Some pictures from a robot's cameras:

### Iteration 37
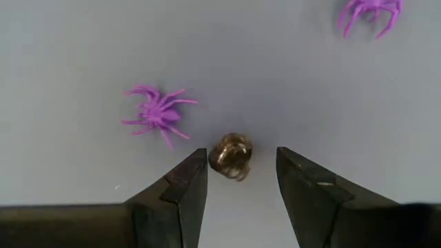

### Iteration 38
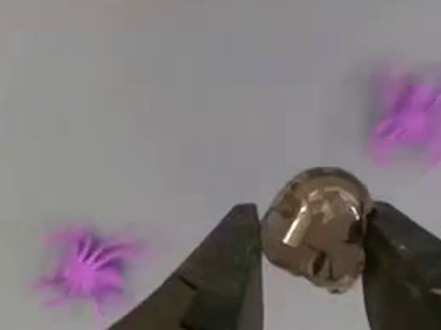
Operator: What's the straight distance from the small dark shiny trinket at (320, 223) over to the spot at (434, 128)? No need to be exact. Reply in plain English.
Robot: The actual distance between the small dark shiny trinket at (320, 223) and the spot at (434, 128) is close to 3 inches.
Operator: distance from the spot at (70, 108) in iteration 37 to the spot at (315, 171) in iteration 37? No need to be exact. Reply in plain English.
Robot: The 3D distance between the spot at (70, 108) in iteration 37 and the spot at (315, 171) in iteration 37 comes to 4 inches.
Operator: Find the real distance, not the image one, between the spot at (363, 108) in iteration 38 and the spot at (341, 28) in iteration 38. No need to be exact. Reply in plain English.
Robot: A string stretched from the spot at (363, 108) in iteration 38 to the spot at (341, 28) in iteration 38 would measure 1 inch.
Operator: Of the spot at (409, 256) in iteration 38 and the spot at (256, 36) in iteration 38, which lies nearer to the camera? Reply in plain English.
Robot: The nearer to the camera, of the spot at (409, 256) in iteration 38 and the spot at (256, 36) in iteration 38, is the spot at (409, 256) in iteration 38.
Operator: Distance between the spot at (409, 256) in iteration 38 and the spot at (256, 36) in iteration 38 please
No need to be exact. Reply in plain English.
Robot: The spot at (409, 256) in iteration 38 and the spot at (256, 36) in iteration 38 sit about 3 inches from each other.
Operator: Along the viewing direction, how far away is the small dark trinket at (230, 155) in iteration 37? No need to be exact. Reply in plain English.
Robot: Seen from the camera, the small dark trinket at (230, 155) in iteration 37 lies at a depth of 4 inches.
